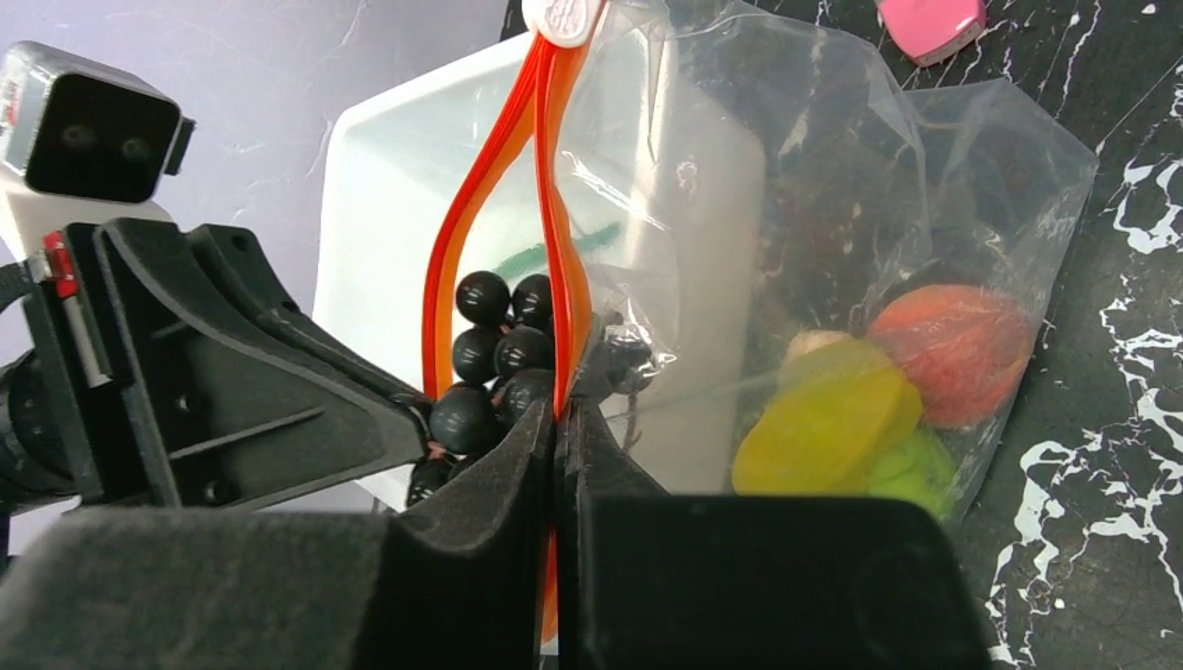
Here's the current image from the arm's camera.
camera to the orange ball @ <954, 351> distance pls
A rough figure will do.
around 30 centimetres
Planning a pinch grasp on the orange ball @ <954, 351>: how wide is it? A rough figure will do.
around 6 centimetres
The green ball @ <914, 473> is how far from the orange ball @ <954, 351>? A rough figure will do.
around 6 centimetres
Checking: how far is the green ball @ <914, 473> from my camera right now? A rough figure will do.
around 30 centimetres
